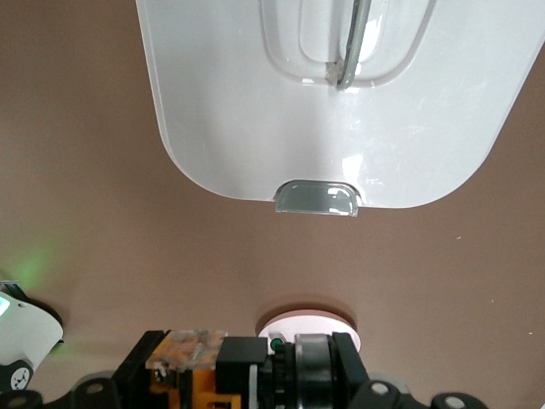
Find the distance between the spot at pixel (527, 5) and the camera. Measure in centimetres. ~21.0 centimetres.
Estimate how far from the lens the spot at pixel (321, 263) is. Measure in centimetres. ~56.0 centimetres.
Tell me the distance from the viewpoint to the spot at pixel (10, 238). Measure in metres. ~0.557 metres.
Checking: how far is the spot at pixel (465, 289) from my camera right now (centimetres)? ~58.4 centimetres.
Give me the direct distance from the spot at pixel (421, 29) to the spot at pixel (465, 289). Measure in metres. ~0.480 metres.
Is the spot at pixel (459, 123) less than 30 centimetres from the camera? Yes.
